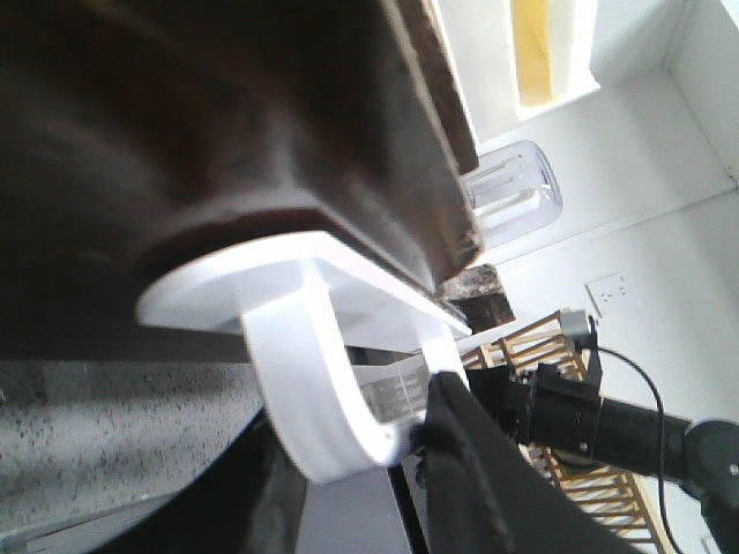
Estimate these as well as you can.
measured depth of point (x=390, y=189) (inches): 2.9
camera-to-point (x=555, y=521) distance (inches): 2.7
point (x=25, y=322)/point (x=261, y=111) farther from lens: point (x=25, y=322)
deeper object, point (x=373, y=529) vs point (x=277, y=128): point (x=373, y=529)
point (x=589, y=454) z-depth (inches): 18.8
